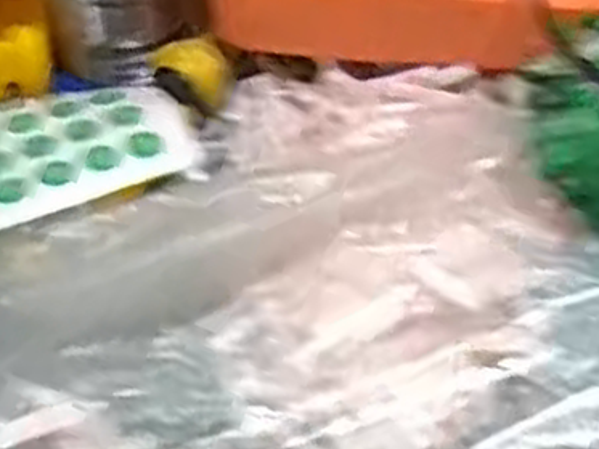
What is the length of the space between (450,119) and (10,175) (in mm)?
129

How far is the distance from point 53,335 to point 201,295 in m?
0.04

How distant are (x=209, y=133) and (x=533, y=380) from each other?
132mm

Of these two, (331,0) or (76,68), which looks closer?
(331,0)

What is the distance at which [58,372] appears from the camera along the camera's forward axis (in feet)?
1.13

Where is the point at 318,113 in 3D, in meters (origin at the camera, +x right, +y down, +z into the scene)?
(0.006, -0.036, 0.388)

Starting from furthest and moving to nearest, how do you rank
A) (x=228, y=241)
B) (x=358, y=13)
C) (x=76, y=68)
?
(x=76, y=68)
(x=358, y=13)
(x=228, y=241)

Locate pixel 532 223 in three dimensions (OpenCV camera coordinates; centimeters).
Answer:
(7.0, 0.0, 36.1)

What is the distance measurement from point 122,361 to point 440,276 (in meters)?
0.09

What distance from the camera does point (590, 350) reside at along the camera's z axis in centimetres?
34.1

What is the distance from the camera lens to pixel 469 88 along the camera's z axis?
0.38 metres

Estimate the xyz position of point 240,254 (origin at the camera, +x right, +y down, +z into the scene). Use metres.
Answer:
(-0.016, 0.008, 0.342)

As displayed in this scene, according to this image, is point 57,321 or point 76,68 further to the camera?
point 76,68

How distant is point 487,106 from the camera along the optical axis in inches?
14.70

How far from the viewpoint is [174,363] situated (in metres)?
0.35

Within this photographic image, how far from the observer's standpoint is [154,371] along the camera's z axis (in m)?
0.35

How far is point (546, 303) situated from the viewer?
34.9 cm

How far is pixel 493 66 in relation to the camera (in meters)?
0.37

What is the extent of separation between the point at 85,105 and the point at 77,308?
0.06m

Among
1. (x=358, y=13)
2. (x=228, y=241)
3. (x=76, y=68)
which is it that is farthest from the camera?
(x=76, y=68)

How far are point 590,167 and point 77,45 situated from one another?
17.6cm

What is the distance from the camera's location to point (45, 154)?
341 millimetres

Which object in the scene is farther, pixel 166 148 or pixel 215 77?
pixel 215 77
